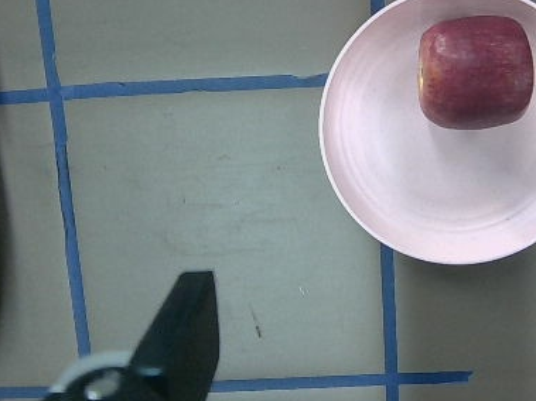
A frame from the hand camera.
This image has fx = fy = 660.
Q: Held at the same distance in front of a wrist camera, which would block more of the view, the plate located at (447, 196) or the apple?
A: the plate
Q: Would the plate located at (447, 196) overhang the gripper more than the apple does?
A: yes
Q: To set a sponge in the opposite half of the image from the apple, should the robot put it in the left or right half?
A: left
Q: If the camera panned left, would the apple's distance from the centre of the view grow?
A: yes
